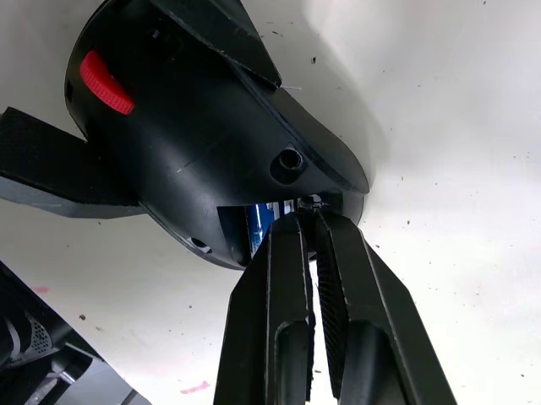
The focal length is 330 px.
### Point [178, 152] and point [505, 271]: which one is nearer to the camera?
point [178, 152]

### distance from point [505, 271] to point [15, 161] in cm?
17.1 cm

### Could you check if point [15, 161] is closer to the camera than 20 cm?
yes

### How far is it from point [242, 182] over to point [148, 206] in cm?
3.5 cm

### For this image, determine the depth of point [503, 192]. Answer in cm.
11.8 cm

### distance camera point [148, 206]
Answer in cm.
10.8 cm

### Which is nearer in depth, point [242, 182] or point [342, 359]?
point [342, 359]

